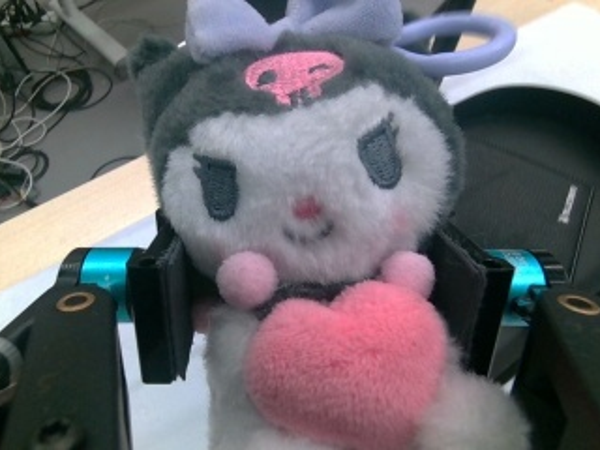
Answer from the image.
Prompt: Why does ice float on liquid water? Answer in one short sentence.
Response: Ice is less dense than liquid water.

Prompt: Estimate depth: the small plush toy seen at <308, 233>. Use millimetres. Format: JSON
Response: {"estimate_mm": 81}

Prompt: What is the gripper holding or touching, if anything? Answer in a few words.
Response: A plush toy with a pink heart

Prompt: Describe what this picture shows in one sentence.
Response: A plush character with a dark hood, a lavender bow and a pink heart is held between two black gripper jaws, with a table and tangled cables behind it.

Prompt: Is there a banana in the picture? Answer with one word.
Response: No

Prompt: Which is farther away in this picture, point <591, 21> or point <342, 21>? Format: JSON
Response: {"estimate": "point <591, 21>"}

